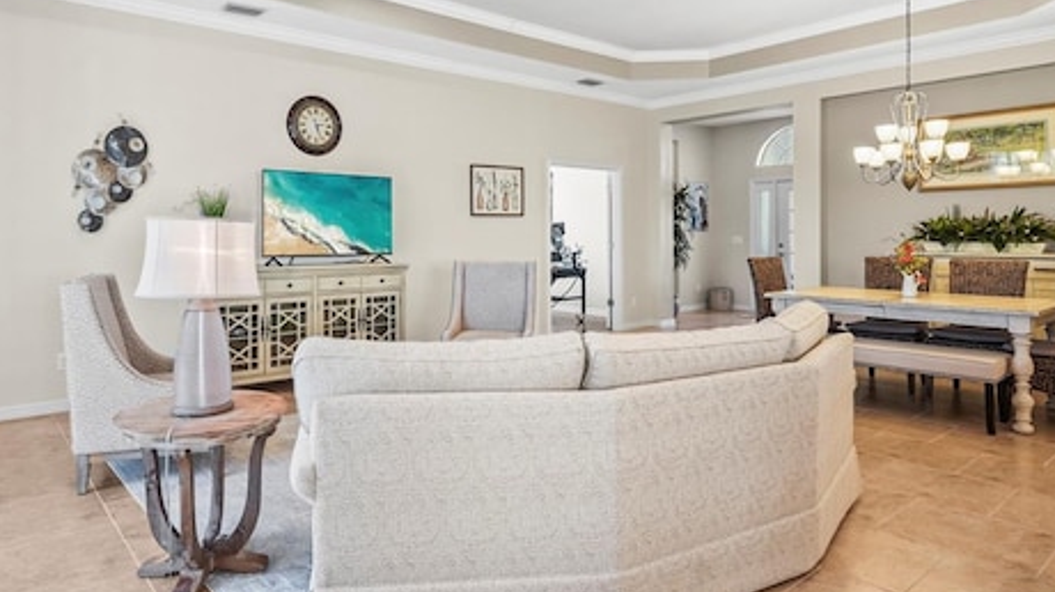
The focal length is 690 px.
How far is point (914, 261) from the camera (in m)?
4.633
